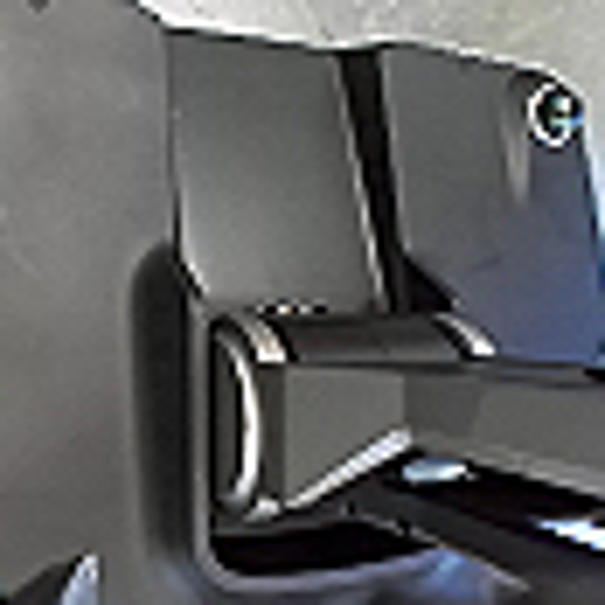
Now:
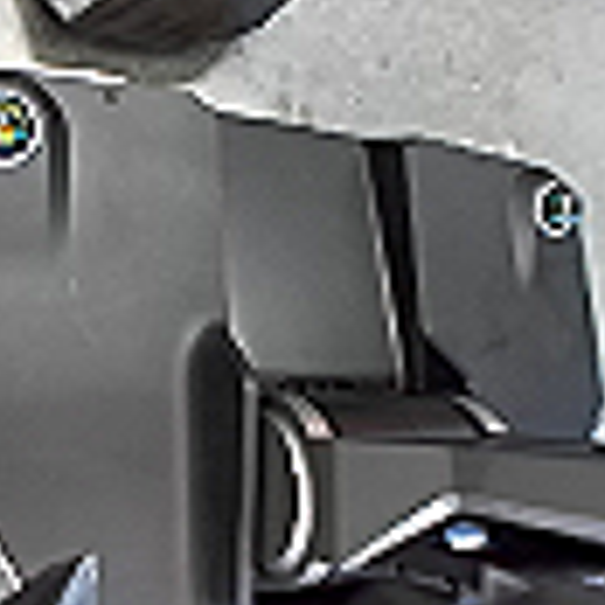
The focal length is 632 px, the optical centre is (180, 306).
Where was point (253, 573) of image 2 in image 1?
[210, 515]
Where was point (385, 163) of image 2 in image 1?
[358, 73]
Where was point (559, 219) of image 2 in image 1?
[558, 124]
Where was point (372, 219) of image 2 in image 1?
[345, 134]
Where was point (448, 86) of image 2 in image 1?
[444, 6]
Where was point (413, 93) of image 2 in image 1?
[405, 15]
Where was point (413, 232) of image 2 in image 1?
[391, 144]
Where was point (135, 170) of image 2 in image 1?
[68, 81]
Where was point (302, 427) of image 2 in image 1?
[253, 351]
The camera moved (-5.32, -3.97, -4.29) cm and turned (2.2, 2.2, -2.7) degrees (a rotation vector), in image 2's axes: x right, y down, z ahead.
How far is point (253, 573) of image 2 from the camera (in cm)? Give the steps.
Same point in image 1: (210, 515)
Lens distortion: small
Corrected for the turn = (210, 515) rotated by (-2.2, -2.2, 2.7) degrees = (175, 543)
Parallax in x = 175 - 253 = -78 px
Pixels from centre = 175 - 180 = -5 px
Depth = (focal length * move right - pixels from centre * move ahead) / parallax = (632 * (-5.32) - (-5) * (-4.29)) / (-78) = (-3362.24 - 21.45) / (-78) = -3383.69 / (-78) = 43.4 cm
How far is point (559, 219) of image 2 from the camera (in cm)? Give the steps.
Same point in image 1: (558, 124)
Lens distortion: small
Corrected for the turn = (558, 124) rotated by (-2.2, -2.2, 2.7) degrees = (530, 170)
Parallax in y = 170 - 219 = -49 px
Pixels from centre = 170 - 306 = -136 px
Depth = (focal length * move down - pixels from centre * move ahead) / parallax = (632 * (-3.97) - (-136) * (-4.29)) / (-49) = (-2509.04 - 583.44) / (-49) = -3092.48 / (-49) = 63.1 cm
